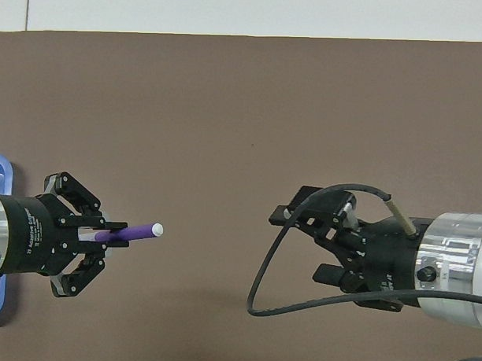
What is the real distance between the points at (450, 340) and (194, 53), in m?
0.642
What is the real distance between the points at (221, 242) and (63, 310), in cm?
27.5
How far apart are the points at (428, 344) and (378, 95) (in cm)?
42.6
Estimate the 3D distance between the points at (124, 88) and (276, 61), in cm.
26.5
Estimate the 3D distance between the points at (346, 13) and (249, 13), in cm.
16.9
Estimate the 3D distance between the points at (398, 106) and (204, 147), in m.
0.339
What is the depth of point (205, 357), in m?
0.857
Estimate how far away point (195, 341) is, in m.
0.859
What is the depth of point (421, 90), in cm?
92.8
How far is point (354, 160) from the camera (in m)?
0.905
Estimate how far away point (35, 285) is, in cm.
86.3
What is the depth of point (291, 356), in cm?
85.9
